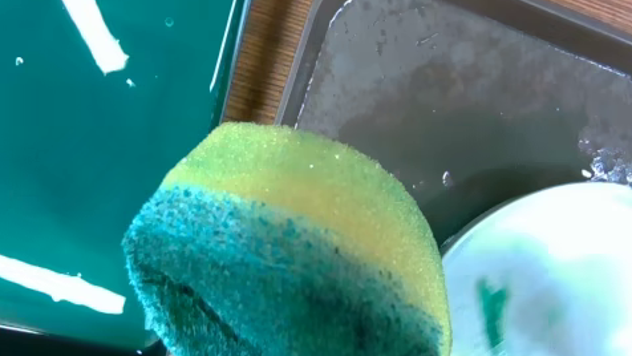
Calculate the distance from the surface at (x=372, y=114) to the surface at (x=608, y=7). In inches, please. about 5.6 inches
Calculate the distance from the surface at (x=7, y=157) to the surface at (x=541, y=172). In inches, please. about 12.0 inches
Calculate the distance from the surface at (x=604, y=121) to the surface at (x=626, y=36). In inches, please. about 1.9 inches
What's the depth to the surface at (x=541, y=172)? In inches, please. about 10.4 inches
Which is the closer of the two, the surface at (x=604, y=121) or the surface at (x=7, y=157)? the surface at (x=7, y=157)
How far does the camera sit from the surface at (x=608, y=7)? In inches, please. about 9.8 inches
